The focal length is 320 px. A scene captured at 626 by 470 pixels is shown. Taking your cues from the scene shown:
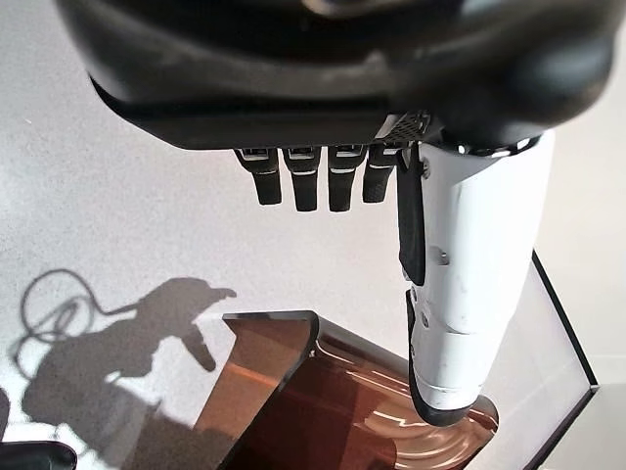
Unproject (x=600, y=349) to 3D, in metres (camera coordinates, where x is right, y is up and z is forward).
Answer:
(1.169, -0.497, 1.302)

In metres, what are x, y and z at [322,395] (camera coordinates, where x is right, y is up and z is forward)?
(0.001, -0.158, 0.301)

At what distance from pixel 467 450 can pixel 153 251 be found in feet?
1.876

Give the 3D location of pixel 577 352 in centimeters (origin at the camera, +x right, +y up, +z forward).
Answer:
(113.2, -54.1, 137.5)

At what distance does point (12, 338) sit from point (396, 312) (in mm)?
755

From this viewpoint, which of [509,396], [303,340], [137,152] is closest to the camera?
[303,340]

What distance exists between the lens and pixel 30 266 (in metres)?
0.467

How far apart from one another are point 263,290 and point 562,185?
4.237ft

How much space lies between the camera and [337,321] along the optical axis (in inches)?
28.66

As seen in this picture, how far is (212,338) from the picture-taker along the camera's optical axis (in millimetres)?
567

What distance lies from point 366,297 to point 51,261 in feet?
2.080

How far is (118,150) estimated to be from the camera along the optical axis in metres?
0.606

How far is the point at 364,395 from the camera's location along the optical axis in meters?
0.323

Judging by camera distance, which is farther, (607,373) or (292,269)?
(607,373)

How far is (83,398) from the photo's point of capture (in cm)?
44.2

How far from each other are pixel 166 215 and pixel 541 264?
1.543m

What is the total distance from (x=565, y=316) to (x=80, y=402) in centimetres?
171.7

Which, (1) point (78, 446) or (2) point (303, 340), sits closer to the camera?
(2) point (303, 340)

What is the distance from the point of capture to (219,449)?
1.660 ft

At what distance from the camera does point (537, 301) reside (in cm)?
135.8

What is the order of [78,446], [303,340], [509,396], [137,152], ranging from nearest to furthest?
[303,340]
[78,446]
[137,152]
[509,396]

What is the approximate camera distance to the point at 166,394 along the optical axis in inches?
19.59
